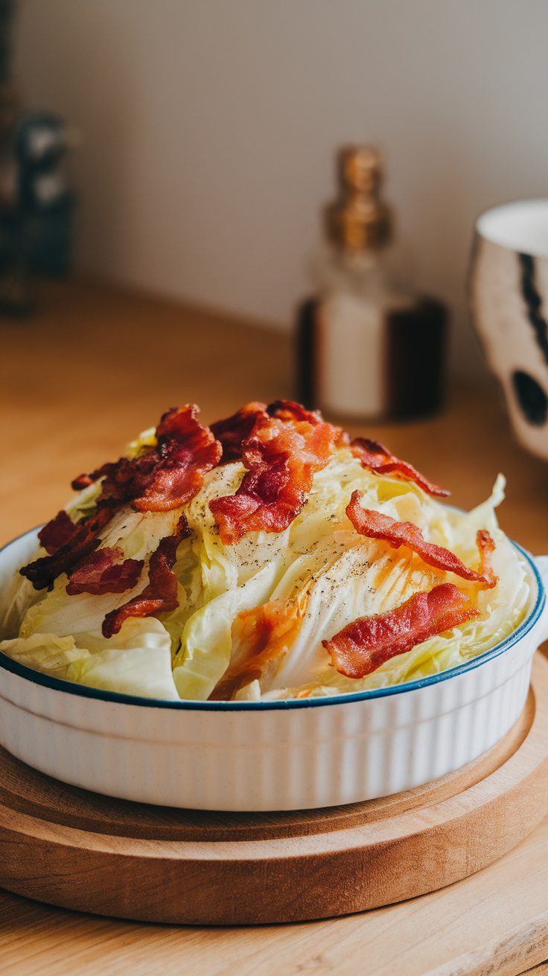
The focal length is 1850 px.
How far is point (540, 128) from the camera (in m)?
0.863
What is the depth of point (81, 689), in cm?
54.1
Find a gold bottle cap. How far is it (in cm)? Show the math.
Position in the image: (359, 201)
Edge pixels: (357, 250), (360, 146)
Apparent size = √((360 − 357)² + (250 − 146)²) = 104 px
Physical size ≈ 4.8 cm
Depth = focal length × physical size ÷ apparent size = 1850 × 4.8 ÷ 104 = 85.4 cm
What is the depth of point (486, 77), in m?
0.882
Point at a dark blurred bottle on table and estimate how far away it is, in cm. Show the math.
Position in the image: (366, 312)
Edge pixels: (351, 149), (378, 418)
Apparent size = √((378 − 351)² + (418 − 149)²) = 270 px
Physical size ≈ 12.6 cm
Depth = focal length × physical size ÷ apparent size = 1850 × 12.6 ÷ 270 = 86.3 cm
